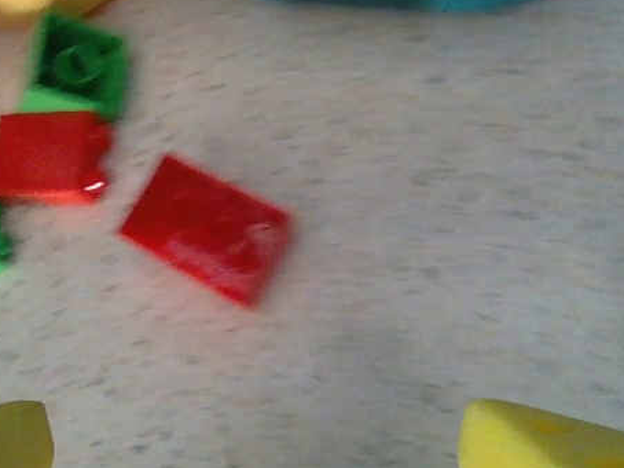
To be in line with the red brick, the fingertips should slide 1.4 centimetres to the left.
For the fingertips to be even with the red brick, the arm must advance 8.1 centimetres.
